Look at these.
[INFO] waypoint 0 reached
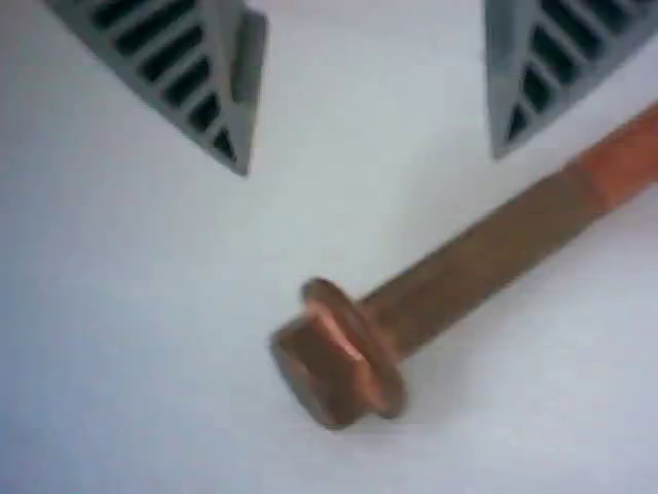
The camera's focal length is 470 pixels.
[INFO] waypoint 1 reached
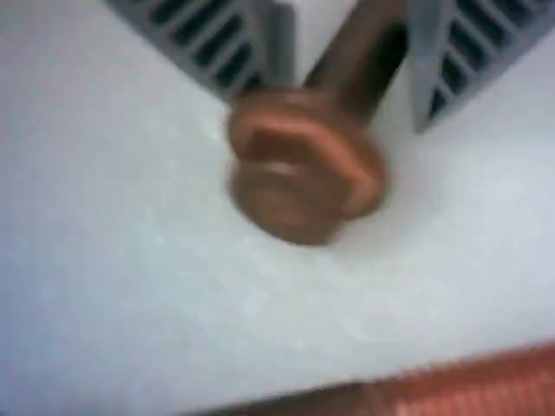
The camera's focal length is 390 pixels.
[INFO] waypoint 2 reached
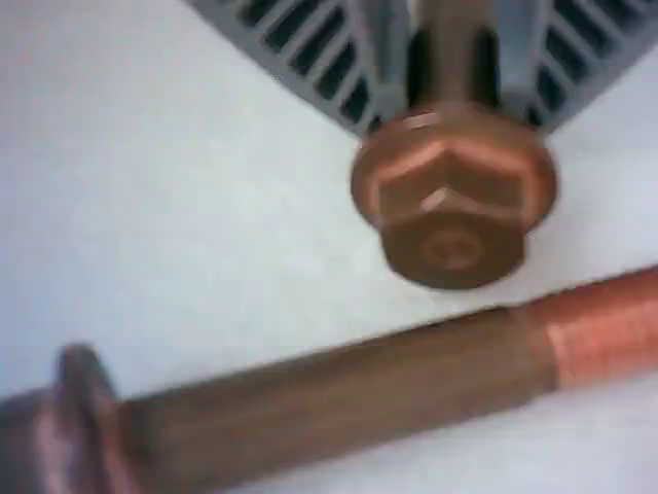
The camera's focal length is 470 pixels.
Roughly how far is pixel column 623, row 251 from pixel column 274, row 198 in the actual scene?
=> 11.1 cm
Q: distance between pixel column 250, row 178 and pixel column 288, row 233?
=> 1.9 cm
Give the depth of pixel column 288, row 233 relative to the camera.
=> 12.9 cm
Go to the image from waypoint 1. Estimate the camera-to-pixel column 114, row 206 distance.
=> 12.7 cm
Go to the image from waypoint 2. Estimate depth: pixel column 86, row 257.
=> 12.5 cm
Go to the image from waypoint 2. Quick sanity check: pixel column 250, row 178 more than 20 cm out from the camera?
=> no
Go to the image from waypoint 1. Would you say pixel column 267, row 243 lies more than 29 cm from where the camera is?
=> no
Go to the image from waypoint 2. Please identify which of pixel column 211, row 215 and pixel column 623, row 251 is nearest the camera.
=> pixel column 211, row 215
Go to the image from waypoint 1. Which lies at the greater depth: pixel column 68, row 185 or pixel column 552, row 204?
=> pixel column 552, row 204
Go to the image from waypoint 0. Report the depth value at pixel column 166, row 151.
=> 14.5 cm
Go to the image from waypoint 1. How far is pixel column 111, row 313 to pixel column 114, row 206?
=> 4.4 cm
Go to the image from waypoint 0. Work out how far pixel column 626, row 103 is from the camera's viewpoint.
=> 15.4 cm
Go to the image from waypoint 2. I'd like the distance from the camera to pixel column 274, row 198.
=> 12.4 cm
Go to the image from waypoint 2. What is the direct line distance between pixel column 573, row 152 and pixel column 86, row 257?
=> 13.5 cm
